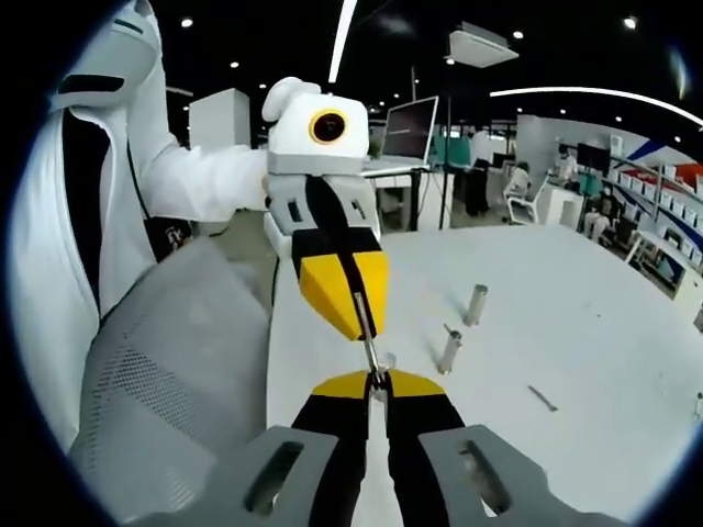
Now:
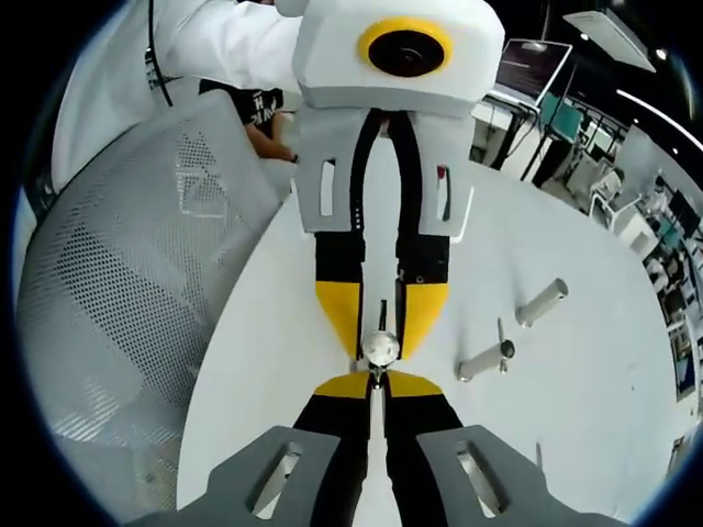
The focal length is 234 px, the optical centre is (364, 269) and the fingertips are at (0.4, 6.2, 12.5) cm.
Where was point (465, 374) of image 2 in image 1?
[445, 368]
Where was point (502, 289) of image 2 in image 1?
[445, 309]
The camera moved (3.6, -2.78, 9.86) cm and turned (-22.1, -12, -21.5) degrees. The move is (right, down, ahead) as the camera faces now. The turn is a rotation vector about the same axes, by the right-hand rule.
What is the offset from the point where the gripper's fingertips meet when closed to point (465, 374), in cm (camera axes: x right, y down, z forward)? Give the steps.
In image 1: (445, 368)
Lens distortion: large, but it has little effect on this depth
Without the rotation = (445, 368) rotated by (22.1, 12, 21.5) degrees = (466, 308)
Shift in y = 308 - 374 = -66 px
Pixels from centre = 308 - 269 = 39 px
Depth = (focal length × move down - pixels from centre × move ahead) / shift = (234 × (-2.78) - 39 × 9.86) / (-66) = (-650.52 - 384.54) / (-66) = -1035.06 / (-66) = 15.7 cm
Right of the camera ≈ 7.8 cm
Down from the camera ≈ 8.2 cm
From the fingertips = (right, down, depth) - fingertips = (7.8, 8.2, 15.7) - (0.4, 6.2, 12.5) = (7.4, 2.0, 3.2) cm
Between the fingers? no
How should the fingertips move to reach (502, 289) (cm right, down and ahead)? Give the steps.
In image 1: (445, 309)
Lens distortion: too large to triangulate
Depth by eye ≈ 22.8 cm
Right of the camera ≈ 15.4 cm
Down from the camera ≈ 2.2 cm
From the fingertips = (right, down, depth) - fingertips = (15.4, 2.2, 22.8) - (0.4, 6.2, 12.5) = (15.0, -4.0, 10.3) cm
Between the fingers? no
